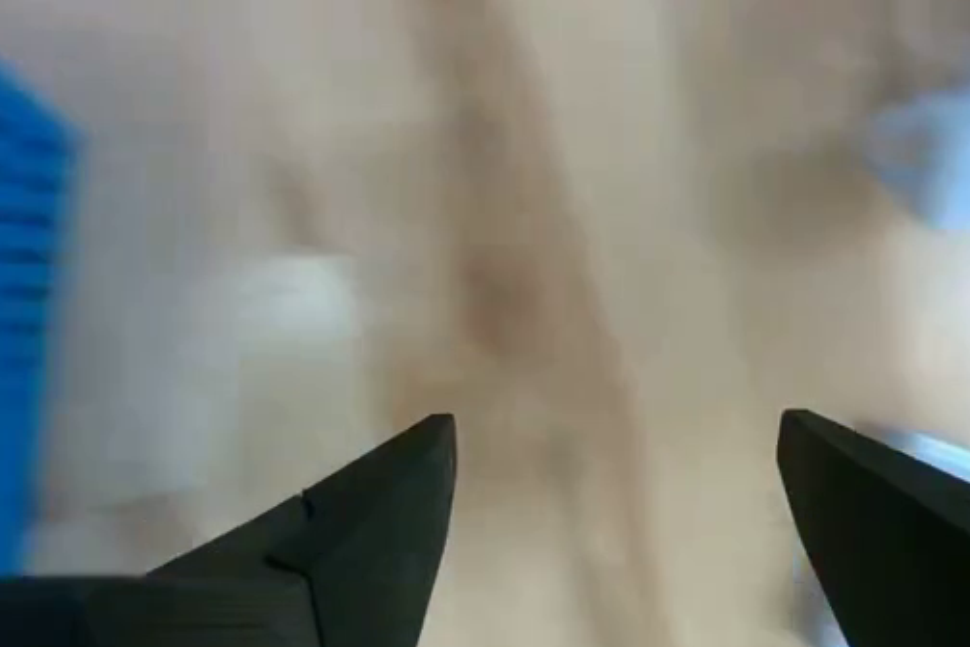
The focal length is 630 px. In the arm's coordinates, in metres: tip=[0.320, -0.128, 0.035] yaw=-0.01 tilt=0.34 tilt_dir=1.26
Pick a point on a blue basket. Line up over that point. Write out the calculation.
Blue basket: pixel (14, 139)
Where the gripper would land: (593, 403)
Error right in the picture ≈ -0.116 m
Error up in the picture ≈ 0.055 m
Picture right, in the arm's axes = (cos(yaw), sin(yaw)) = (cos(-0.01), sin(-0.01)) = (1.000, -0.010)
Picture up, in the arm's axes = (-sin(yaw), cos(yaw)) = (0.010, 1.000)
Move = error right × picture right + error up × picture up = -0.116 × (1.000, -0.010) + 0.055 × (0.010, 1.000) = (-0.115, 0.056) m
Target = tip + move = (0.320, -0.128) + (-0.115, 0.056) = (0.205, -0.072) m
Length of the move = √((-0.115)² + 0.056²) = 0.128 m
Lined up already (within 0.02 m)? 0.128 ≥ 0.02, so no
